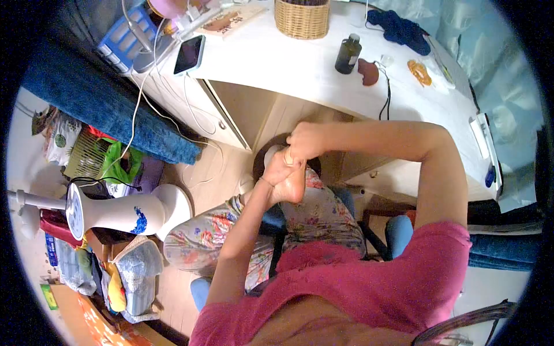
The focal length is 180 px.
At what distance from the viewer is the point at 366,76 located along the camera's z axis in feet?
1.118

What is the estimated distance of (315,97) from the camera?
341 mm

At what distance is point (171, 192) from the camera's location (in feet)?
3.471

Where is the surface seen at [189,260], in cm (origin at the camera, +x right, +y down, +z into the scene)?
(-24.0, 24.2, 38.8)

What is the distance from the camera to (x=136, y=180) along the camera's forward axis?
81.2 cm

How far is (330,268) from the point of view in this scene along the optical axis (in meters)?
0.266

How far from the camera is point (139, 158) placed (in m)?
0.821

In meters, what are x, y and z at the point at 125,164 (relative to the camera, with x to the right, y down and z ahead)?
(-0.850, -0.033, 0.706)

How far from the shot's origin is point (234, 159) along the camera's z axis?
1.125 metres

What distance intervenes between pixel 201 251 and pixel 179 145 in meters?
0.661

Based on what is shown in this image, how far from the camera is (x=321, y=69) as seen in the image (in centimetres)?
35.1

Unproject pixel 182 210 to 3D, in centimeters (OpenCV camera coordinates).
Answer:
(-62.8, 25.8, 101.6)

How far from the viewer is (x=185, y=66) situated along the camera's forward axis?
0.359 meters

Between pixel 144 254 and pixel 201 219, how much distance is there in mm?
874
